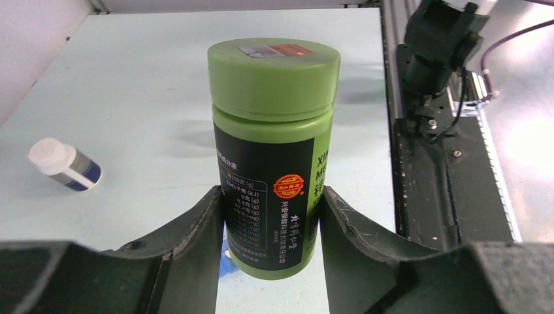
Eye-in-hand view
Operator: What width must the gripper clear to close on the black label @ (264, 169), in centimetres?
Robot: 3.8 cm wide.
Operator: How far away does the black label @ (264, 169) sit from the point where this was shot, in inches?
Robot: The depth is 4.2 in.
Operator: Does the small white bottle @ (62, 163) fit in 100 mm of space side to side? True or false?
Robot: True
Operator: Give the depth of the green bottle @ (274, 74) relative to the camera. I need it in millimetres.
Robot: It's roughly 86 mm from the lens.
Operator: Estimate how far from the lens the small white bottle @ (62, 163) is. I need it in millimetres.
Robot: Maybe 379 mm.
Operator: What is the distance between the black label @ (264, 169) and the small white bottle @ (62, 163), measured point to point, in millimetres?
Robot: About 398 mm, straight-line.
